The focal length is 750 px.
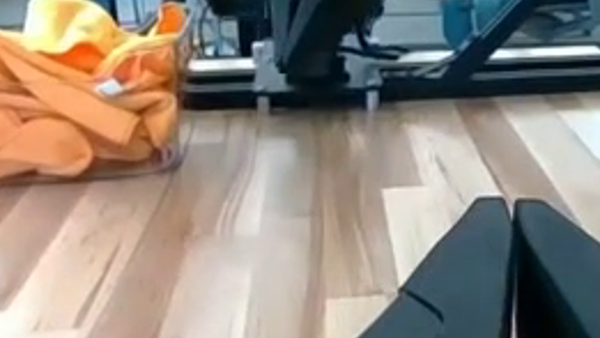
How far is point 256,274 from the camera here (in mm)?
481

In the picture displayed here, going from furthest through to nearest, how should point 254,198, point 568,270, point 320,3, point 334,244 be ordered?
point 254,198 > point 334,244 > point 320,3 > point 568,270

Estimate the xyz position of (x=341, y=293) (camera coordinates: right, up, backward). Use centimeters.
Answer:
(2.6, -7.3, -45.2)

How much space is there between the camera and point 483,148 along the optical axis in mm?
638

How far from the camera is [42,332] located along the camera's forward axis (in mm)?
447

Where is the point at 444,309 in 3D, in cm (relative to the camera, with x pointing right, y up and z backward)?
(1.4, -1.3, -7.1)

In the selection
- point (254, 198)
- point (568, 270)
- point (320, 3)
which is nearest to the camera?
point (568, 270)

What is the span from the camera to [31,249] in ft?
1.75

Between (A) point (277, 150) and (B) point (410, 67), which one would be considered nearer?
(A) point (277, 150)

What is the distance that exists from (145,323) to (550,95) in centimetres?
48.6

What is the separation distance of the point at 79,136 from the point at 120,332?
0.739ft

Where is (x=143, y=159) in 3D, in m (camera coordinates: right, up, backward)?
(-0.125, 0.009, -0.654)

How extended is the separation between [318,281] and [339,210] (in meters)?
0.09

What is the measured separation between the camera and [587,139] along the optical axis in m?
0.64

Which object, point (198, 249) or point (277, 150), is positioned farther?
point (277, 150)

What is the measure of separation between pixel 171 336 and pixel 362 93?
393 millimetres

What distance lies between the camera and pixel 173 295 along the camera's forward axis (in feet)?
1.54

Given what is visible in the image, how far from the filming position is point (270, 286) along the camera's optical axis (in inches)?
18.43

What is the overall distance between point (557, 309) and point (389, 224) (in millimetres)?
451

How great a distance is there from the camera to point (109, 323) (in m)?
0.45

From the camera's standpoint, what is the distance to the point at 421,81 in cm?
76.0
